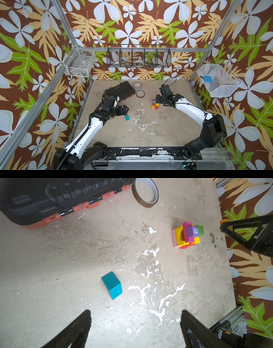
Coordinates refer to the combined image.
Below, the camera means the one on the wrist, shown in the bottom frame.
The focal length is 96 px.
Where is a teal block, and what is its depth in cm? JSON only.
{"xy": [112, 285], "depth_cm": 21.1}
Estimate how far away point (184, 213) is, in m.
0.404
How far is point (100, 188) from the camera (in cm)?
19.4
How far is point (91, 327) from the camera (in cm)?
20.5
